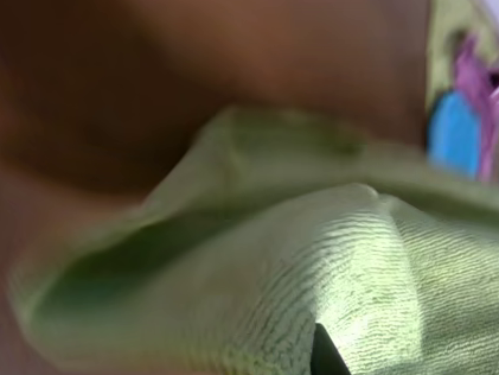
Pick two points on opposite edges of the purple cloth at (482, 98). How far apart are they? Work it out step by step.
Real size ~ 19.5 cm
Edge pixels: (467, 37), (495, 148)
Size in pixels = sqrt((495 - 467)**2 + (148 - 37)**2) = 114 px
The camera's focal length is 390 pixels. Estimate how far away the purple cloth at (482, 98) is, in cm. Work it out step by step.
Depth = focal length * real size / size in pixels = 390 * 19.5 / 114 = 66.7 cm
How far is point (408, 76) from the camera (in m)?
0.51
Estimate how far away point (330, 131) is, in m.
0.38
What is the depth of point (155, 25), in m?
0.24
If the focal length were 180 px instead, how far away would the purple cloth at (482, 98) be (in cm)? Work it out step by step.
Depth = focal length * real size / size in pixels = 180 * 19.5 / 114 = 30.8 cm
